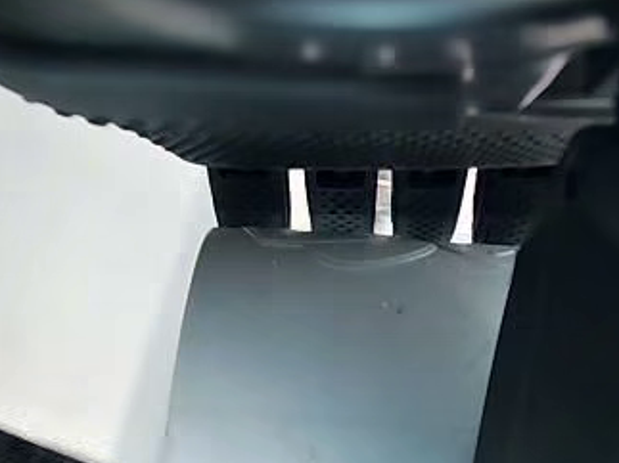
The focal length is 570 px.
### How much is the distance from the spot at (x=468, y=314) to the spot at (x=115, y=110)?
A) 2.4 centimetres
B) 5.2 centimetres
B

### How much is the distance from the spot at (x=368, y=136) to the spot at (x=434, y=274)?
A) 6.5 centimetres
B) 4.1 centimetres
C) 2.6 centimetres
C

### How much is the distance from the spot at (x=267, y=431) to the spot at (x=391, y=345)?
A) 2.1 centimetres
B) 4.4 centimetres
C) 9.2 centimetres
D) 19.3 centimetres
A

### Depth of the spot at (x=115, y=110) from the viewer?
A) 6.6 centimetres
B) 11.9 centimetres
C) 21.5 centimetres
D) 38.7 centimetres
A

